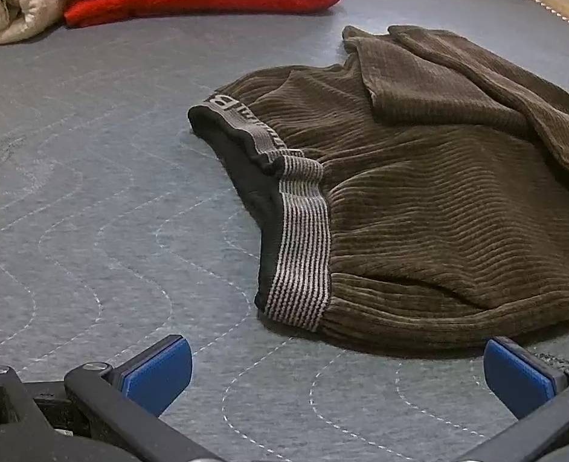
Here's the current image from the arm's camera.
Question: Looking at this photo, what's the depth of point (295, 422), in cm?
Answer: 24.0 centimeters

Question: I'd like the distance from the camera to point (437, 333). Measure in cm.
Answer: 27.4 centimeters

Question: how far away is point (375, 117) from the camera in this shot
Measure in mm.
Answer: 481 millimeters

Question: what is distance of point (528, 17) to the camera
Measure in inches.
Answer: 42.5 inches

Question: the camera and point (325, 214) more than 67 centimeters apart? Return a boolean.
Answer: false

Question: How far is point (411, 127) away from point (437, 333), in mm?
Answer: 271 millimeters

